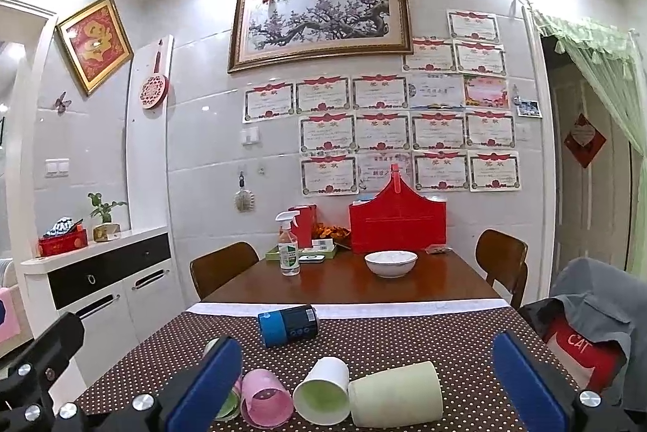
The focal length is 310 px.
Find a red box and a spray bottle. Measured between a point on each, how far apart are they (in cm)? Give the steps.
Red box: at (397, 226), depth: about 132.1 cm
Spray bottle: at (287, 251), depth: about 103.2 cm
Offset across the image: about 40.9 cm
Depth offset = 132.1 - 103.2 = 28.9 cm
Distance = sqrt(offset across the image^2 + depth offset^2) = sqrt(40.9^2 + 28.9^2) = 50.1 cm
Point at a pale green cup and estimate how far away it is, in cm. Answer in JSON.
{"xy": [395, 399], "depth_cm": 32.7}
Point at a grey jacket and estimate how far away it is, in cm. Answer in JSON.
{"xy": [618, 309], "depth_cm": 54.7}
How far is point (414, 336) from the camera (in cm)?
58.6
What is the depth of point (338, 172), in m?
1.480
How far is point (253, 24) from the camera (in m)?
1.311
